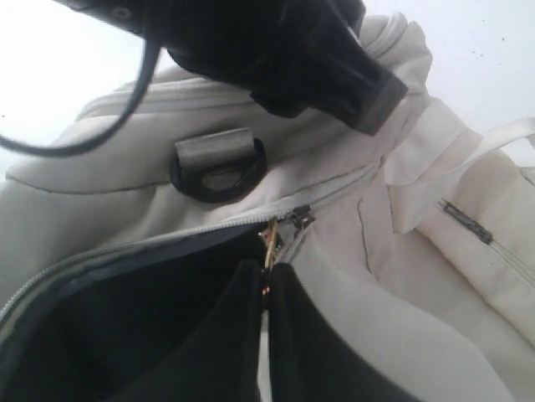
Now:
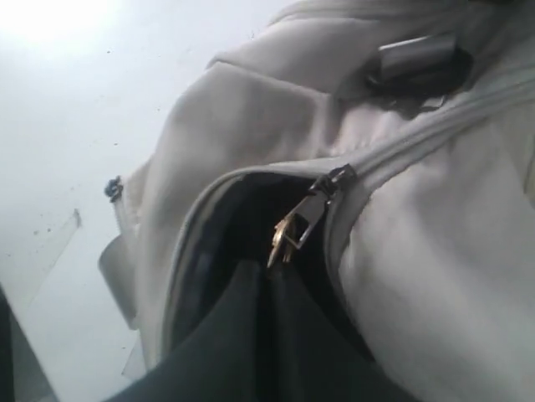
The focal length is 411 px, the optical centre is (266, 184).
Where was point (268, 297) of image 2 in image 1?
on the gripper
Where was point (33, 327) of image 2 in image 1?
out of view
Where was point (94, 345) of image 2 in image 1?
out of view
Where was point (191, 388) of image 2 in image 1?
on the gripper
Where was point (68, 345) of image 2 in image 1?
out of view
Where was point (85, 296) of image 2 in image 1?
out of view
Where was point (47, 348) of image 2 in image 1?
out of view
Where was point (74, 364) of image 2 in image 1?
out of view
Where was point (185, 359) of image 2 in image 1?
on the gripper
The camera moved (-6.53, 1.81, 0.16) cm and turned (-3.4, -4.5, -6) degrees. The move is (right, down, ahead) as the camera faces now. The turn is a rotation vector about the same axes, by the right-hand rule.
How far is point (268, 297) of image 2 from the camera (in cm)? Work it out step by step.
Match in image 1: it moves with the camera, so can't triangulate
Estimated depth ≈ 10.4 cm
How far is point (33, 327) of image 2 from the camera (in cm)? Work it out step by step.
Match in image 1: out of view, so can't triangulate
Estimated depth ≈ 30.6 cm
